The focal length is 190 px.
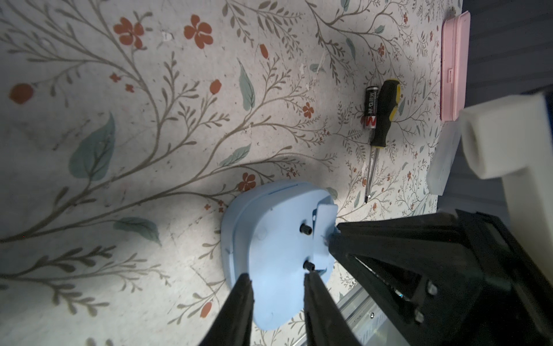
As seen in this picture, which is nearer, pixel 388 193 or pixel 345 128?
pixel 345 128

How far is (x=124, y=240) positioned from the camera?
0.340 ft

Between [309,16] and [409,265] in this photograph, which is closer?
[409,265]

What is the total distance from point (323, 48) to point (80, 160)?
19.4 centimetres

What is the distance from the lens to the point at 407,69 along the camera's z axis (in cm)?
30.8

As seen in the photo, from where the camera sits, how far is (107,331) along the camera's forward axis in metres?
0.104

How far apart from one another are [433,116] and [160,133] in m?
0.528

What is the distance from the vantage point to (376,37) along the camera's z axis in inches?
9.39

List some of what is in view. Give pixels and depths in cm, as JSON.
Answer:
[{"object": "screwdriver", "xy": [385, 114], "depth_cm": 24.1}]

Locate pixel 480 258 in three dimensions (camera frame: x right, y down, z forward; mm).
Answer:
(96, 37, 91)

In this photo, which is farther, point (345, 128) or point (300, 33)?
point (345, 128)

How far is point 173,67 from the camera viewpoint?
0.354 ft

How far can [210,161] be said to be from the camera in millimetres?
128

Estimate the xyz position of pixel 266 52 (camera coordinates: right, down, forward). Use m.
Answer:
(-0.007, -0.084, 0.144)

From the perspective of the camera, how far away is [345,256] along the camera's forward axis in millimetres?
138

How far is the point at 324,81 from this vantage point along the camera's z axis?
18.9 centimetres

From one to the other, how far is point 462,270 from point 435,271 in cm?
1.1
